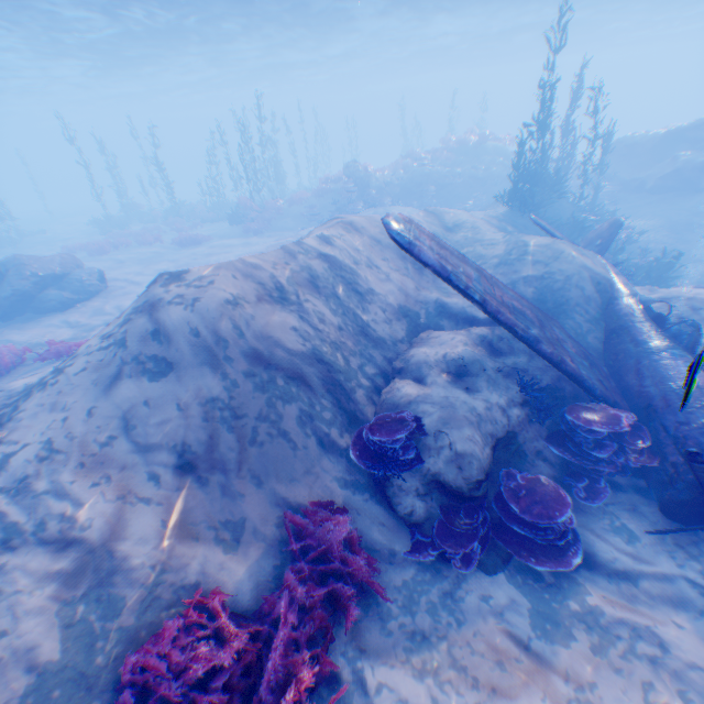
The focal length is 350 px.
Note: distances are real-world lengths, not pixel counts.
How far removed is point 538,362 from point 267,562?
257 inches

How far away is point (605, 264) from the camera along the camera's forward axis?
436 inches

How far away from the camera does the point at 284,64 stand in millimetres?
39781

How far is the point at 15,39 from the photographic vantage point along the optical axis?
23391mm

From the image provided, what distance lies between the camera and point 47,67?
30.9 m

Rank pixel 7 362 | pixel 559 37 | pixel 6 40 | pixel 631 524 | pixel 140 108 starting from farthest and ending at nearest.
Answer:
pixel 140 108 → pixel 6 40 → pixel 559 37 → pixel 7 362 → pixel 631 524

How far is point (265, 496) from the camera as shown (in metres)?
5.24

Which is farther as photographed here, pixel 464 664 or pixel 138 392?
pixel 138 392

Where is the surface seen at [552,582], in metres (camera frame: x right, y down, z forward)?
(2.95, 3.39, 5.18)

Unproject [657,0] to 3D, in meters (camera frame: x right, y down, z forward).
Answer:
(26.46, -30.47, 30.52)

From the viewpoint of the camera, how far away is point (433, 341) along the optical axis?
26.5ft

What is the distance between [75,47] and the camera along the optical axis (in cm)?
2644

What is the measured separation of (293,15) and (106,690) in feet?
112

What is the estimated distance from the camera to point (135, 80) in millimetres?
40000

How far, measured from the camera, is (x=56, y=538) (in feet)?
13.8

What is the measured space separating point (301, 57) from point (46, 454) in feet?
152

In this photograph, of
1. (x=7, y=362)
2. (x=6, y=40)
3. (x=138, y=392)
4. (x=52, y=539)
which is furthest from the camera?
(x=6, y=40)

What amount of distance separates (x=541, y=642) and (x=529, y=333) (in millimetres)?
4639

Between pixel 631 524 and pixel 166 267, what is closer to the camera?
pixel 631 524

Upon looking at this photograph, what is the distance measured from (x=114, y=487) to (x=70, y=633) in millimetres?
1536

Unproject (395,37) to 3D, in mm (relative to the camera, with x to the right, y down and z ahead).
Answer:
(4139, -29916, 33531)

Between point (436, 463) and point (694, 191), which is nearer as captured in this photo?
point (436, 463)

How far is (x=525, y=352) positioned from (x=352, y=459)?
4.55m
